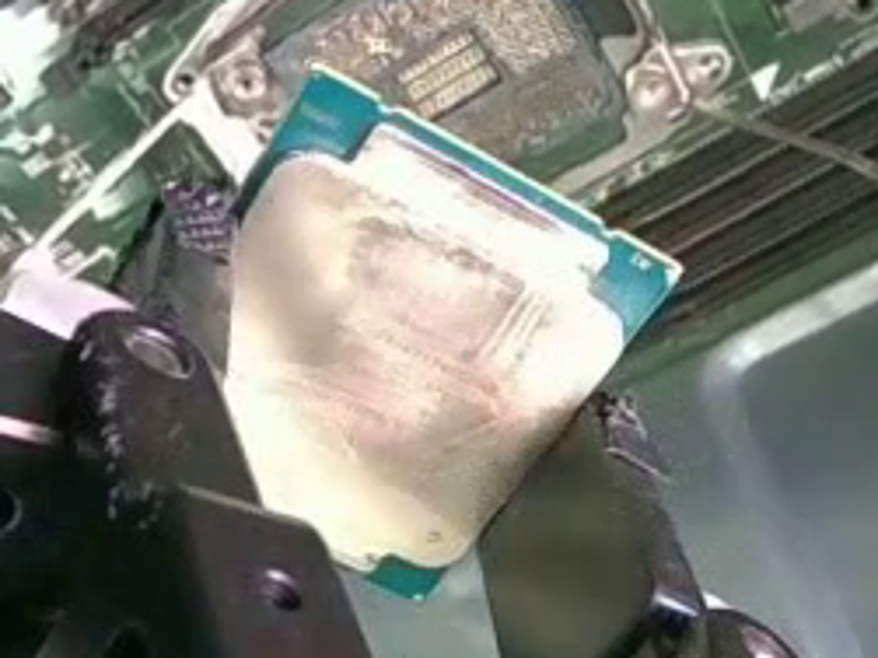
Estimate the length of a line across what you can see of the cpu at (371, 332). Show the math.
Physical size ≈ 4.1 cm
Edges: (233, 253), (552, 436)
Apparent size = √((552 − 233)² + (436 − 253)²) = 368 px
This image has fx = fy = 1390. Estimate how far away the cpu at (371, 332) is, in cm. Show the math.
Distance = focal length × physical size / apparent size = 1390 × 4.1 / 368 = 15.5 cm
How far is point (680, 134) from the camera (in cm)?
29.6
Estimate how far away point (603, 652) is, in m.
0.13
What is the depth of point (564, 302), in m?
0.14
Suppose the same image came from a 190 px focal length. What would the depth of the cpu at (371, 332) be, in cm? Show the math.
Distance = focal length × physical size / apparent size = 190 × 4.1 / 368 = 2.1 cm
